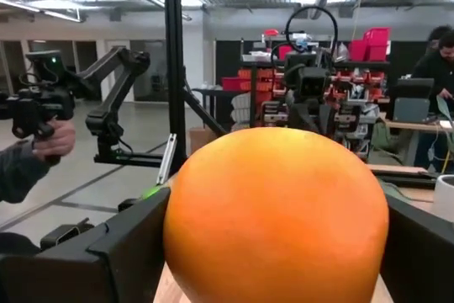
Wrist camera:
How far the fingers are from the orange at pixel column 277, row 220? 1.6 in
